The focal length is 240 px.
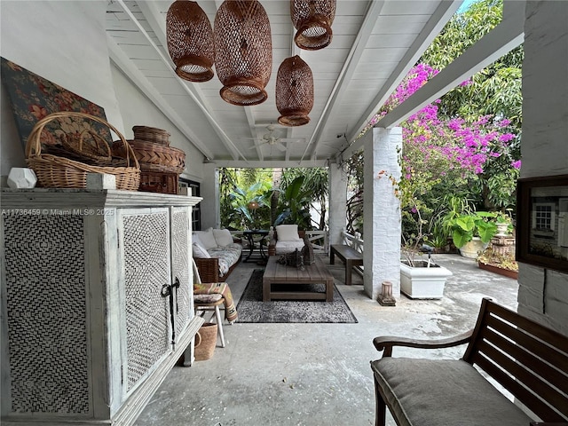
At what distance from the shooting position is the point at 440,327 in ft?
9.24

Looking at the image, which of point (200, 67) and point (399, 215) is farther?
point (399, 215)

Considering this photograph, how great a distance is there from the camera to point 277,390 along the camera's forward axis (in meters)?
1.85

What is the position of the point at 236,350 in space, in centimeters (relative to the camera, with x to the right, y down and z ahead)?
(-47, 134, 238)

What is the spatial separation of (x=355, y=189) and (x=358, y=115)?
313 cm

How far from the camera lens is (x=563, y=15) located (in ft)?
3.61

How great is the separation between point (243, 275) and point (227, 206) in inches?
131

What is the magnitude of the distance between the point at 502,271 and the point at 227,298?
18.1ft

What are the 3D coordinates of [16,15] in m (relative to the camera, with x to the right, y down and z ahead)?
(-1.32, -0.97, 1.19)

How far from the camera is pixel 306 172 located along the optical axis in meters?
7.87

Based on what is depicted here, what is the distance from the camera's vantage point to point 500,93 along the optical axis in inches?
210

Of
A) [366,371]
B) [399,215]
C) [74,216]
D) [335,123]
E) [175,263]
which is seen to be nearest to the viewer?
[74,216]

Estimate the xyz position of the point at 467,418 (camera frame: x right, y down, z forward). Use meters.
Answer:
(0.75, 0.84, 0.99)

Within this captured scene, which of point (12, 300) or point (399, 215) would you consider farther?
point (399, 215)

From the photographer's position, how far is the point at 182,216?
1.74m

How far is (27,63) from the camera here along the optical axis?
1.24 meters

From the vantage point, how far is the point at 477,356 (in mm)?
1412

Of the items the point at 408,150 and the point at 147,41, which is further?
the point at 408,150

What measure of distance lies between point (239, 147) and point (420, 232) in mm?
4071

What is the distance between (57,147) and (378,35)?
2422 millimetres

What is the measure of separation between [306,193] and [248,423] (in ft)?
17.4

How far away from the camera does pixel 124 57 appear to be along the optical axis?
2.36m

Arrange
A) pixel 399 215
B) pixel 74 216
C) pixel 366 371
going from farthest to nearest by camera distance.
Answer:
pixel 399 215 > pixel 366 371 > pixel 74 216
